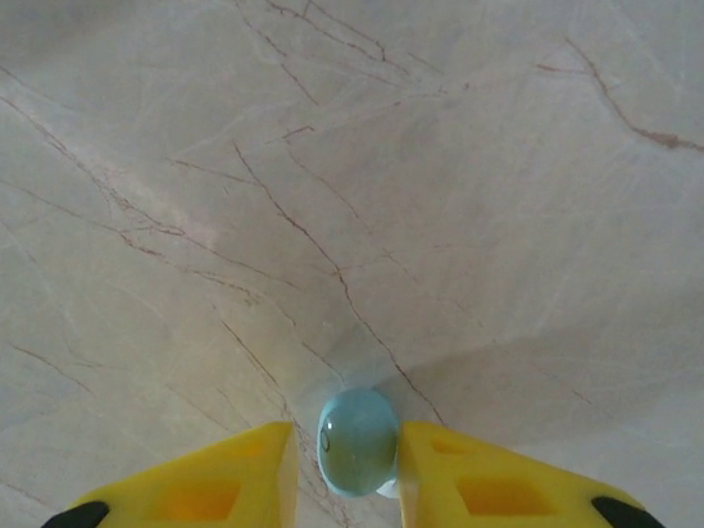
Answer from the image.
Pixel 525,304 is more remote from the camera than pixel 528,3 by 0.8 in.
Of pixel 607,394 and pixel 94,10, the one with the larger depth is pixel 607,394.
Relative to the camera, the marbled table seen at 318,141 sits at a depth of 3.1 in.
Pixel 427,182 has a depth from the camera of 3.3 in.
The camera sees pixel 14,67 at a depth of 2.9 in.
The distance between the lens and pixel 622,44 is 2.9 in.
